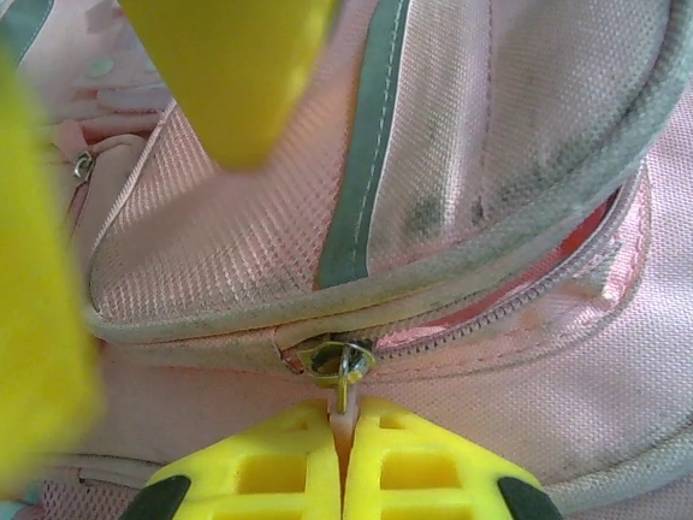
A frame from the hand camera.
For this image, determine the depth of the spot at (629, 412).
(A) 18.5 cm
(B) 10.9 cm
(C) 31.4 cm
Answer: (B)
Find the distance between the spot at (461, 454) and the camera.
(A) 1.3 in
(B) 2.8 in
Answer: (B)
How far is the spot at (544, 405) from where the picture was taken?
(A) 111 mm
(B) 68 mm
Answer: (A)
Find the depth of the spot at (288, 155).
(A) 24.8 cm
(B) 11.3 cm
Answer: (B)
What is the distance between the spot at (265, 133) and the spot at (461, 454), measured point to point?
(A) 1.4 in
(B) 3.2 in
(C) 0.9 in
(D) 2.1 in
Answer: (B)
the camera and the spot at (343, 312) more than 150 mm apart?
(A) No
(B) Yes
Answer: (A)
